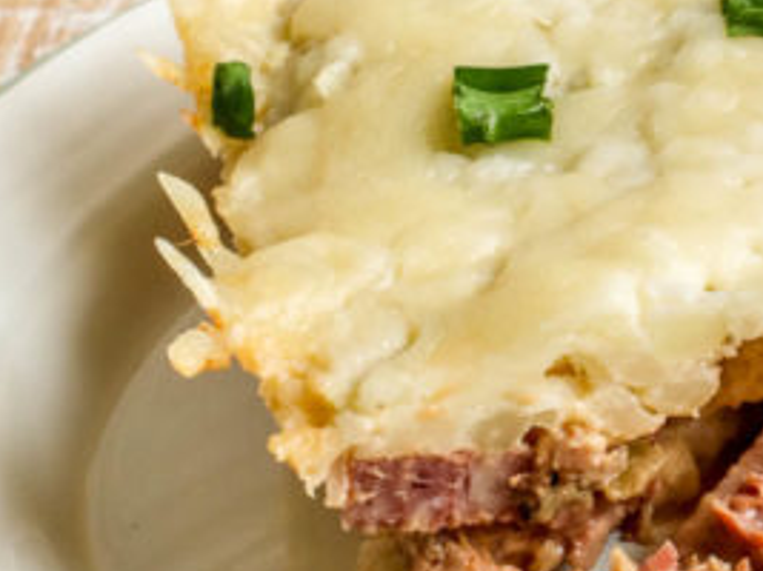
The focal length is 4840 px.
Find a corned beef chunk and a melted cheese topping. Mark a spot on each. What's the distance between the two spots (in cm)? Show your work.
Corned beef chunk: at (495, 495), depth ≈ 49.7 cm
Melted cheese topping: at (624, 172), depth ≈ 51.2 cm
Offset across the image ≈ 3.5 cm
Depth offset = 51.2 - 49.7 = 1.5 cm
Straight-line distance = sqrt(offset across the image^2 + depth offset^2) = sqrt(3.5^2 + 1.5^2) = 3.8 cm
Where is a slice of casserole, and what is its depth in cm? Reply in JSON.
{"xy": [684, 324], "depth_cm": 49.7}
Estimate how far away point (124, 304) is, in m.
0.55
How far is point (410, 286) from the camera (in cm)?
50.2
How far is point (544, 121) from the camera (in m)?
0.52
